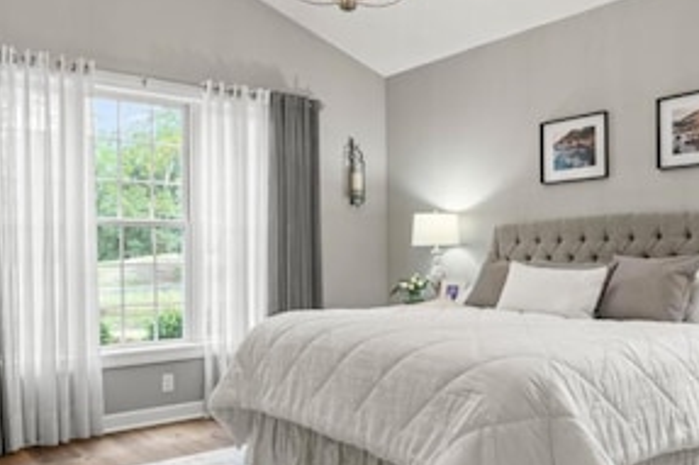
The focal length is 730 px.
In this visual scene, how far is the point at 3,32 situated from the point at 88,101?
55 centimetres

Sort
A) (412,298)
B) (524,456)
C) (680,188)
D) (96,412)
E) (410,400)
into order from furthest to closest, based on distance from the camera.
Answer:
(412,298) → (96,412) → (680,188) → (410,400) → (524,456)

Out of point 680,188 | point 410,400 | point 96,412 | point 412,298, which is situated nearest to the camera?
point 410,400

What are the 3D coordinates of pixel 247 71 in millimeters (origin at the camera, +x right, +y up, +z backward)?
(-685, 1114, -5241)

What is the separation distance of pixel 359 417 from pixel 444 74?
3.41 metres

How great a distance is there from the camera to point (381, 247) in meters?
5.90

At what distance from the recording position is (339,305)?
5.62 m

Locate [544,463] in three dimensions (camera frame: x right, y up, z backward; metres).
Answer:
(0.56, -0.66, -2.00)

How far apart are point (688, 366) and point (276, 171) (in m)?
3.30

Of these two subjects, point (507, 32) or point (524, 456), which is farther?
point (507, 32)

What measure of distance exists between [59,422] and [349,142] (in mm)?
2785

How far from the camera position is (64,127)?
14.7 ft

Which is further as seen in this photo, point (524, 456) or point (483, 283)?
point (483, 283)

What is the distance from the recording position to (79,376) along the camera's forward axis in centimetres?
446

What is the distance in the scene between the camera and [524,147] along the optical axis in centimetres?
474

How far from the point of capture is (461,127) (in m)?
5.21

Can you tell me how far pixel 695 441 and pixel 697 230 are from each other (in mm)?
1502

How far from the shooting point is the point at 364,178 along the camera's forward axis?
227 inches

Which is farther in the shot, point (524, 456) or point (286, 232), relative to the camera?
point (286, 232)

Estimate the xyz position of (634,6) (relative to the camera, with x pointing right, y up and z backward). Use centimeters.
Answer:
(163, 129, -404)

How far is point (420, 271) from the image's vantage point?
18.3 ft

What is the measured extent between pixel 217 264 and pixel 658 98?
116 inches

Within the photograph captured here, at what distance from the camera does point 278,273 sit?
517 centimetres
